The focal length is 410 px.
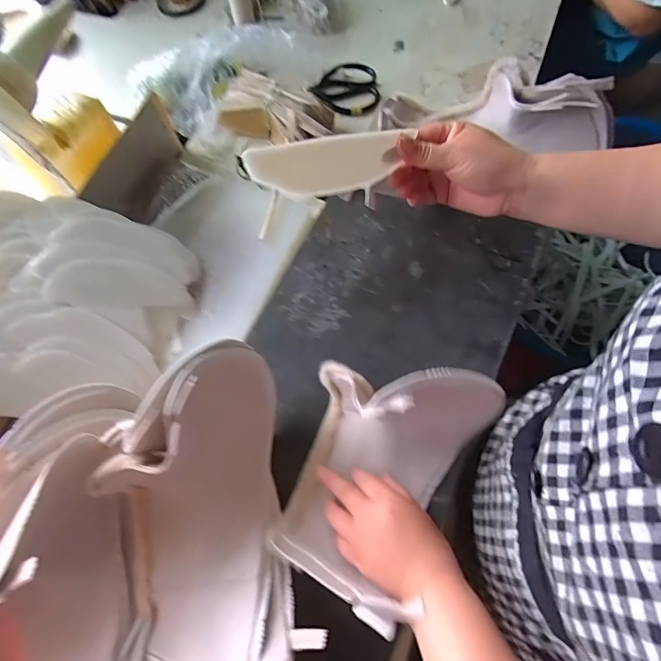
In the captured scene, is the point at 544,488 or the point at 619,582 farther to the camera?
the point at 544,488

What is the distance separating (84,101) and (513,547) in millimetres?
690

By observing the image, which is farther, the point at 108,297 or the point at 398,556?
the point at 108,297

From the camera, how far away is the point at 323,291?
535mm

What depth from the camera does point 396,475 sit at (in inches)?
17.71

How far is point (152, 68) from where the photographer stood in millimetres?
603

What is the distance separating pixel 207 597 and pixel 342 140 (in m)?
0.428

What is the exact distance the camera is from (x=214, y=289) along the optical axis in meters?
0.554

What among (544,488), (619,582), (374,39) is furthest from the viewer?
(374,39)

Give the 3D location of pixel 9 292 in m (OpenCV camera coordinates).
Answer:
(-0.357, -0.042, 0.458)

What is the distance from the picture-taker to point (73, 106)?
1.698 ft

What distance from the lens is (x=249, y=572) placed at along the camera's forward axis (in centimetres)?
39.7

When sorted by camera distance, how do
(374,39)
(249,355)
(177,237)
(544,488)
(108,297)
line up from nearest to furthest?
1. (544,488)
2. (249,355)
3. (108,297)
4. (177,237)
5. (374,39)

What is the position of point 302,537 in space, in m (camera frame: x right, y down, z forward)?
(-0.028, 0.209, 0.415)

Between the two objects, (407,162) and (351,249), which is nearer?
(407,162)

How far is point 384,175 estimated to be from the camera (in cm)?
38.2

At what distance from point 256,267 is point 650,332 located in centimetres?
44.9

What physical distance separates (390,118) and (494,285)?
25.6 centimetres

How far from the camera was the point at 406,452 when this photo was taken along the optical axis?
0.451 m

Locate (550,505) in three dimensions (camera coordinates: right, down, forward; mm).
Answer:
(152, 121, 284)

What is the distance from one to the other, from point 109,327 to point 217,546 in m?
0.277

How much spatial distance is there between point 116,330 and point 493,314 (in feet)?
1.504

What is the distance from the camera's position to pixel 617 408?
0.218 meters
